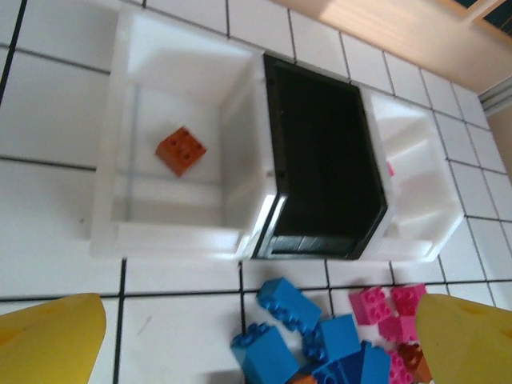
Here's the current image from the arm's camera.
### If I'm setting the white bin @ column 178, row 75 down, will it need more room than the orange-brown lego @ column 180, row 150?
yes

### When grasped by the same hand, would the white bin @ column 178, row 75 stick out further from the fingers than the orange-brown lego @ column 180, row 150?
yes

